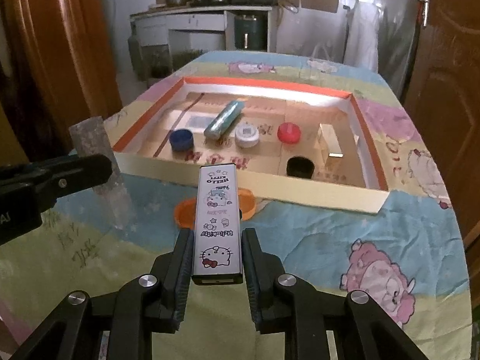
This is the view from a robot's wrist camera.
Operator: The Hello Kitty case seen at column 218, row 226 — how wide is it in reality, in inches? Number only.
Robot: 0.9
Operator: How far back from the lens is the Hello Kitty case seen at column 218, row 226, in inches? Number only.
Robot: 4.8
